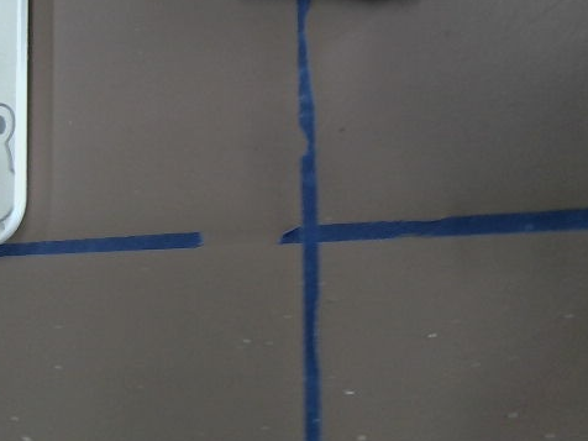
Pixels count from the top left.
Question: What's the camera depth reading for the spot at (419, 138) in centimeters? Number only.
Answer: 30.7

Question: Taking depth into account, what's the distance between the spot at (456, 216) and the spot at (419, 138) in centimeters? Number only.
Answer: 4.6

Question: How far is the spot at (320, 79) away from the spot at (351, 304) in centimeters? Number only.
Answer: 13.0

Question: What is the distance between the camera and the spot at (110, 305) in centimeters? Number only.
Answer: 38.1

